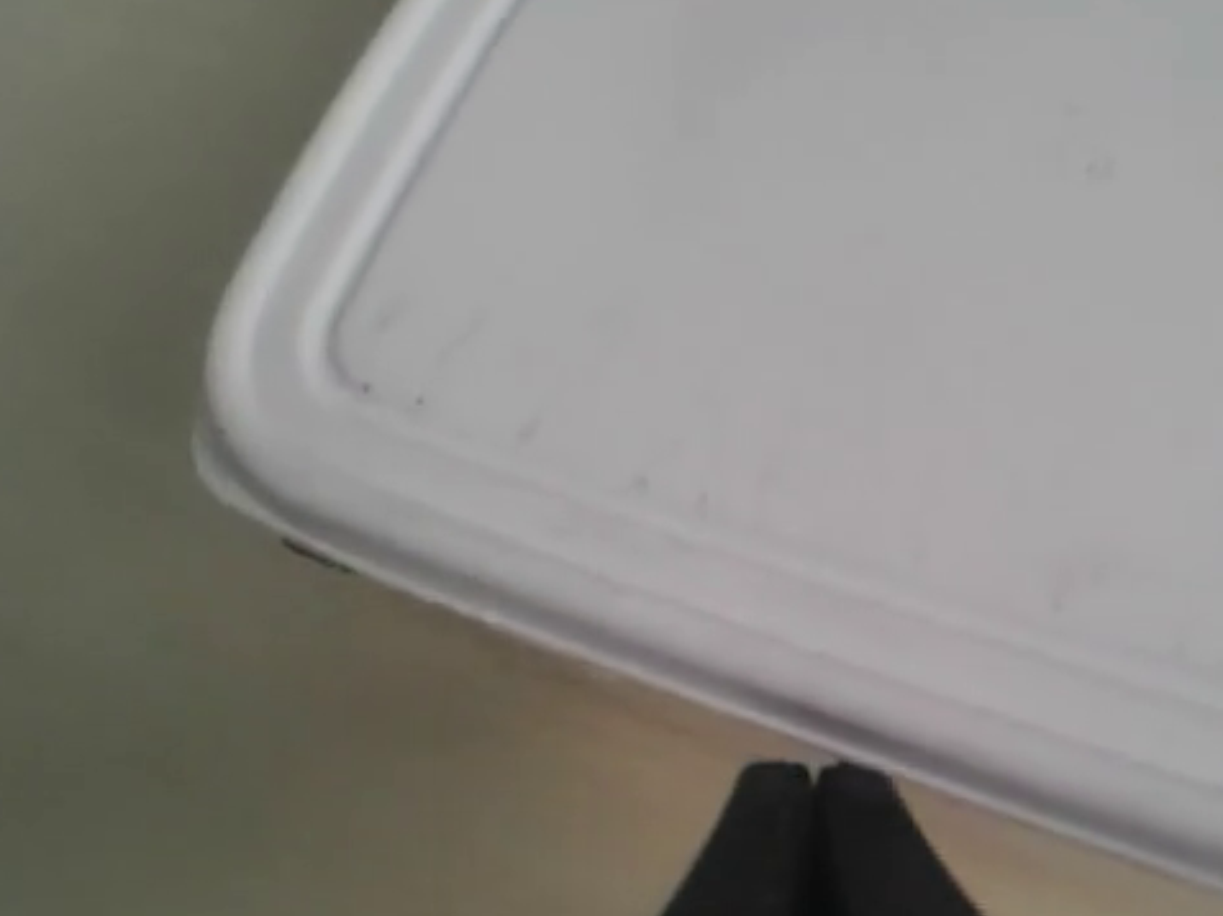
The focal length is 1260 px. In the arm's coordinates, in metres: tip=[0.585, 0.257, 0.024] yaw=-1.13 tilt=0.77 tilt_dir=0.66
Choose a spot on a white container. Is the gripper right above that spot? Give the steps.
White container: pixel (1044, 370)
Going straight down, the gripper lands at: (815, 859)
Error right in the image ≈ 0.024 m
Error up in the image ≈ 0.048 m
Image right, in the arm's axes = (cos(yaw), sin(yaw)) = (cos(-1.13), sin(-1.13)) = (0.427, -0.904)
Image up, in the arm's axes = (-sin(yaw), cos(yaw)) = (0.904, 0.427)
Move = error right × image right + error up × image up = 0.024 × (0.427, -0.904) + 0.048 × (0.904, 0.427) = (0.054, -0.001) m
Target = tip + move = (0.585, 0.257) + (0.054, -0.001) = (0.639, 0.256) m
Length of the move = √(0.054² + (-0.001)²) = 0.054 m
Lined up (within 0.02 m)? 0.054 ≥ 0.02, so no
